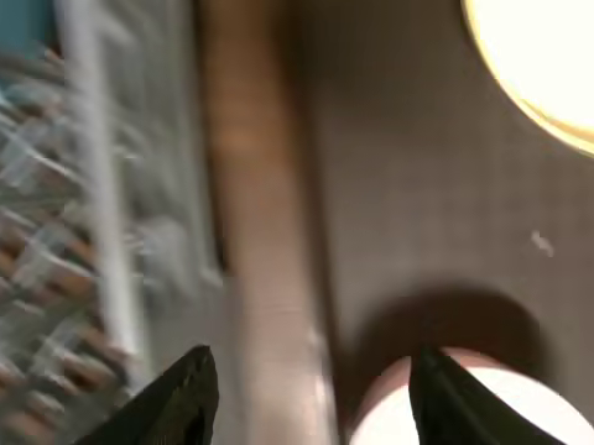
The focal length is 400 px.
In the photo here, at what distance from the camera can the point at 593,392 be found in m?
0.212

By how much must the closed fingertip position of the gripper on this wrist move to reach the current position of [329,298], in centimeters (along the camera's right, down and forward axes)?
(1.7, 0.9, 12.9)

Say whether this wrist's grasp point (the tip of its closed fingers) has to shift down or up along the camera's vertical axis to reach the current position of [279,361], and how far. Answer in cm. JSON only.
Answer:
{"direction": "down", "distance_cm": 4.7}

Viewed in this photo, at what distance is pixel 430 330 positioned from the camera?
0.218 metres

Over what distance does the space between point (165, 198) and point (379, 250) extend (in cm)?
12.0

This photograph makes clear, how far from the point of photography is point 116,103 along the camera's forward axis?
214 millimetres

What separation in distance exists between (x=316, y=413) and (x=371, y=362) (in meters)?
0.045

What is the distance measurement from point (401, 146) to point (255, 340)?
136 millimetres

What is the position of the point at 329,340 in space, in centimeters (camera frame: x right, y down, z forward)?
(1.9, 6.7, 22.7)

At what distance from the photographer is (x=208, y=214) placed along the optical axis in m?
0.225

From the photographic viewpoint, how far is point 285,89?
217 millimetres

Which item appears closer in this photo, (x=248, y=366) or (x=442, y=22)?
(x=442, y=22)

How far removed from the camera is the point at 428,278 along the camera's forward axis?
0.706ft

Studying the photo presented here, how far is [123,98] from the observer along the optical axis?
0.706 feet

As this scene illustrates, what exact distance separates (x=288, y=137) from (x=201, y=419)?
0.162m

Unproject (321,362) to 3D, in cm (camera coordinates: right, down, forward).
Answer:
(1.4, 8.0, 22.9)

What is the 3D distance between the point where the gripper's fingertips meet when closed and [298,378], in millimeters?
147

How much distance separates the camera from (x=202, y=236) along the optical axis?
0.223 m

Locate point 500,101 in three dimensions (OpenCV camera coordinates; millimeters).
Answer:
(104, -62, 202)

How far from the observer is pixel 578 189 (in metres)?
0.202

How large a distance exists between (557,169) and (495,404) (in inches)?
7.19

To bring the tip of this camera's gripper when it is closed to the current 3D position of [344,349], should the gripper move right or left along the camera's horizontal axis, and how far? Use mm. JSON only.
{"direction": "right", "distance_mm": 26}

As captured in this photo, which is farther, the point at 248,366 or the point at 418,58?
the point at 248,366

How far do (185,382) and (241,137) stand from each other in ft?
0.546

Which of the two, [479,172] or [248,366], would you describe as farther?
[248,366]
